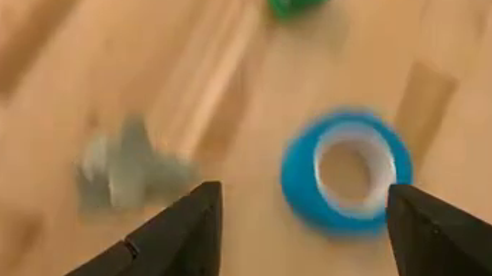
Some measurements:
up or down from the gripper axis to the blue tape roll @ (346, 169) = down
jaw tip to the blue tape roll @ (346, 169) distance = 15.0 centimeters
